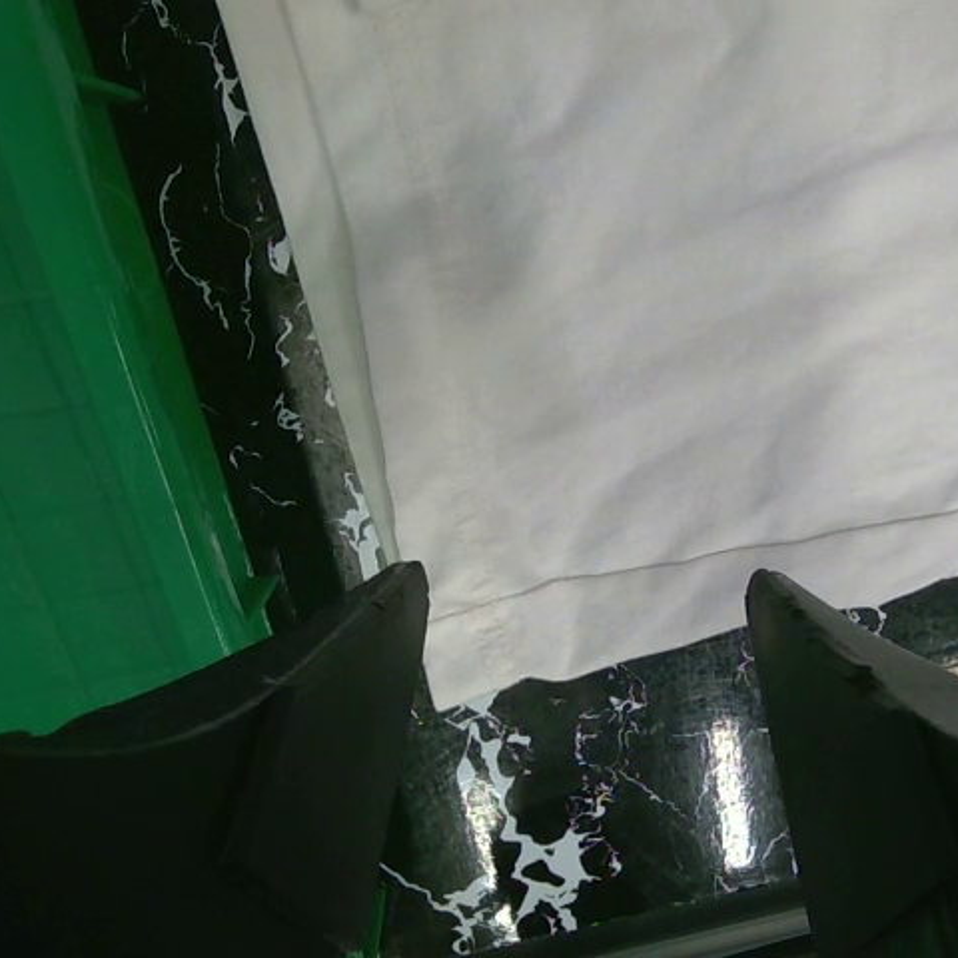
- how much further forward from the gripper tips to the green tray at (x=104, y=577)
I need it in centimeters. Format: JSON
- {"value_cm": 4.1}
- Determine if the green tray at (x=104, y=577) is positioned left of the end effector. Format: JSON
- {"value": true}
